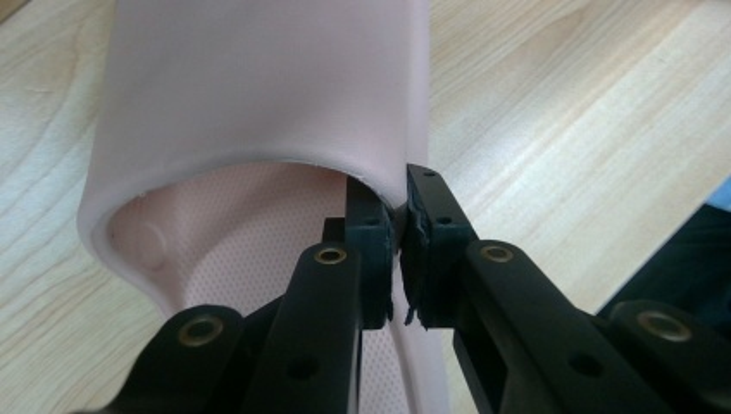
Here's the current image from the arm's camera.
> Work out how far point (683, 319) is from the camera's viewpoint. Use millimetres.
60
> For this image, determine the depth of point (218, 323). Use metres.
0.062
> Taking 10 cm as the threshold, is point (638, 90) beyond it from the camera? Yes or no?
yes
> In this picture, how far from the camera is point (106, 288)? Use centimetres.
15.8
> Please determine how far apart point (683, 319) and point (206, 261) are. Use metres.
0.158
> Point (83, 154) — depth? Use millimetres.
154
